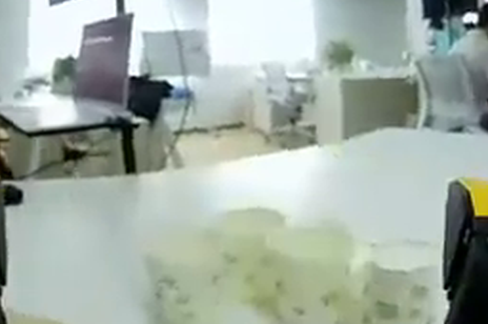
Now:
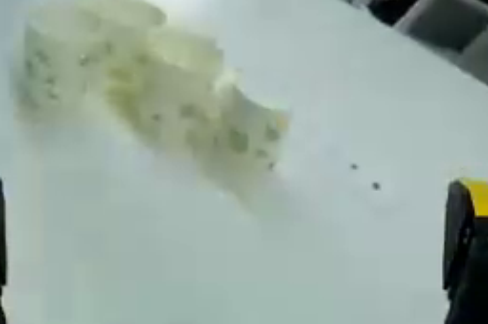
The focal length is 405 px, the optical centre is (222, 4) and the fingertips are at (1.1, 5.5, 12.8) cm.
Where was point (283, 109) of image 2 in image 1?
[425, 265]
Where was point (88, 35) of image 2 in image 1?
[211, 253]
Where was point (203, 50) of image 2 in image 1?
[330, 237]
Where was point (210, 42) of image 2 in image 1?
[336, 227]
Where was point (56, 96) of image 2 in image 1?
[191, 314]
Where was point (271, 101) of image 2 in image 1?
[411, 263]
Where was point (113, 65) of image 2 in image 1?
[243, 275]
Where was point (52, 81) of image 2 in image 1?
[184, 301]
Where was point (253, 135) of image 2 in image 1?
[401, 300]
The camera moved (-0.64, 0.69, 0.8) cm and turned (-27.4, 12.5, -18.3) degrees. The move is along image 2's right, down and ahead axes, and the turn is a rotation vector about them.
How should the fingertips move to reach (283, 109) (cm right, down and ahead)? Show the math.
Match in image 1: (425, 265)
Lens distortion: too large to triangulate
Depth by eye: about 29.2 cm
Right of the camera: about 4.5 cm
Down from the camera: about 7.9 cm
From the fingertips = (right, down, depth) - fingertips = (4.5, 7.9, 29.2) - (1.1, 5.5, 12.8) = (3.4, 2.4, 16.4) cm
Would closing now pinch that exact spot? no
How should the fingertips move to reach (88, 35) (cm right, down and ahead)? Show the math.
Match in image 1: (211, 253)
Lens distortion: too large to triangulate
Depth by eye: about 32.6 cm
Right of the camera: about -11.2 cm
Down from the camera: about 2.6 cm
From the fingertips = (right, down, depth) - fingertips = (-11.2, 2.6, 32.6) - (1.1, 5.5, 12.8) = (-12.3, -2.9, 19.8) cm
Would closing now pinch that exact spot? no
